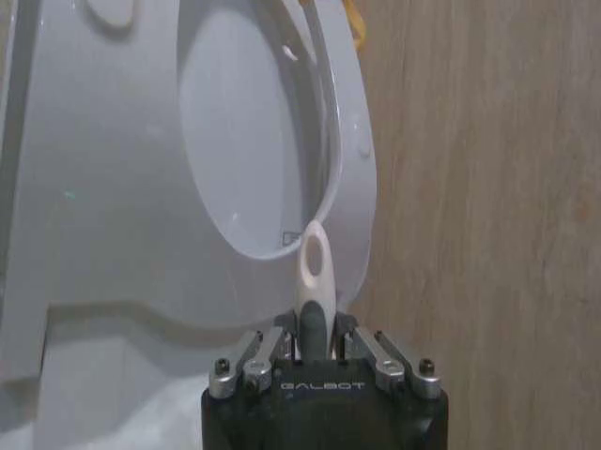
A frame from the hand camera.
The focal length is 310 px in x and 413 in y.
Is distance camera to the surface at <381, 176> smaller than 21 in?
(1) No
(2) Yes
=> 1
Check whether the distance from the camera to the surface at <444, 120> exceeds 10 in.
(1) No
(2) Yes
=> 2
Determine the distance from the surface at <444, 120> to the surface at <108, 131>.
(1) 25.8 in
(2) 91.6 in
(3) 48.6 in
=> 1
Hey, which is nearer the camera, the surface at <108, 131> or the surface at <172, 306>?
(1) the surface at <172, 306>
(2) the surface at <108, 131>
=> 2
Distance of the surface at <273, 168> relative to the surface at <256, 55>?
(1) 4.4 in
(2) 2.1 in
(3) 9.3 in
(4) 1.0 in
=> 1
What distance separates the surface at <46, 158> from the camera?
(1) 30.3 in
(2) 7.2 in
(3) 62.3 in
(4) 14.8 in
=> 2
